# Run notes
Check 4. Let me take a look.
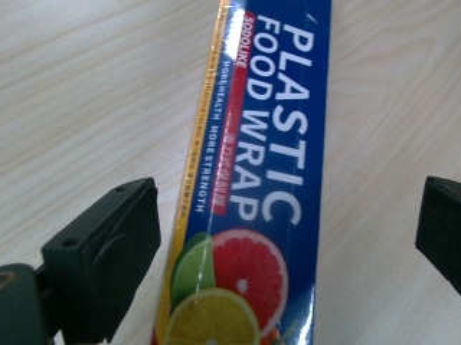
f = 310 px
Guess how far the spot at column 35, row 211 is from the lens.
149 millimetres.
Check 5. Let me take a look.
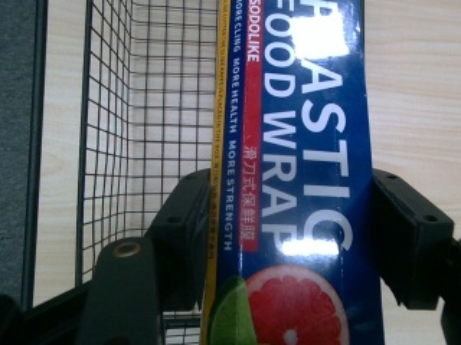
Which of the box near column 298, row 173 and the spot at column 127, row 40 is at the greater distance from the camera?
I'd go with the spot at column 127, row 40.
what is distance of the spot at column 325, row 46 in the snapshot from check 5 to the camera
The depth is 99 millimetres.
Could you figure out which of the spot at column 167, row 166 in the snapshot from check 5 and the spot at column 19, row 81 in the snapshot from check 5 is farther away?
That would be the spot at column 19, row 81 in the snapshot from check 5.
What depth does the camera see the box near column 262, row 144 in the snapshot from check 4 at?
It's 110 millimetres away.
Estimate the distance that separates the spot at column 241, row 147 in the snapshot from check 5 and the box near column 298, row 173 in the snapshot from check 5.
The distance is about 18 millimetres.
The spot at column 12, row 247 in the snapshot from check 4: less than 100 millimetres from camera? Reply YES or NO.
NO
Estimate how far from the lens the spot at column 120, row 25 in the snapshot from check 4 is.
Somewhere near 182 millimetres.
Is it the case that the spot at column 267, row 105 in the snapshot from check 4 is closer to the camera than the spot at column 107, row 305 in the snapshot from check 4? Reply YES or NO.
NO
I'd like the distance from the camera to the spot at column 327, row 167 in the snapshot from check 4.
The spot at column 327, row 167 in the snapshot from check 4 sits about 172 millimetres away.
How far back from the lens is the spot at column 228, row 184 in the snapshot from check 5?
About 85 millimetres from the camera.
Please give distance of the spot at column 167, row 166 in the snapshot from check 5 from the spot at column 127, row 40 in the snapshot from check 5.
Estimated: 99 millimetres.
